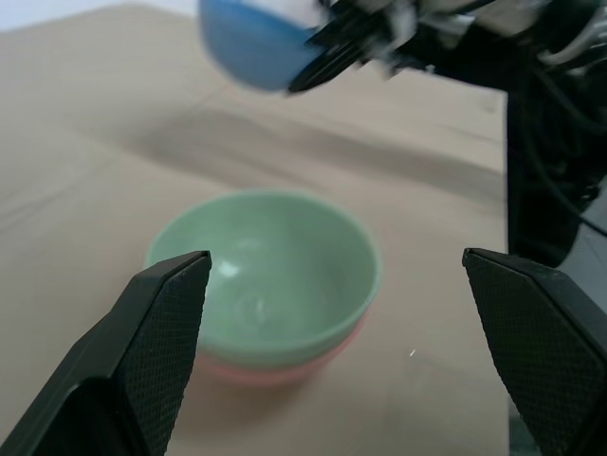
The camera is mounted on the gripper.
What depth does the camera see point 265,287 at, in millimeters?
I'd estimate 271mm.

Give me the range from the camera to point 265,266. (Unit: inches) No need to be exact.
Looks like 11in.

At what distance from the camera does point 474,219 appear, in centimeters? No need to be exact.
37cm, roughly.

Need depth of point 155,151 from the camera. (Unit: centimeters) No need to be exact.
Depth: 40cm.

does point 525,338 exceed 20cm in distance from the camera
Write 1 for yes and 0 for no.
0

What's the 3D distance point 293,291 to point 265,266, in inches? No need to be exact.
I get 1in.

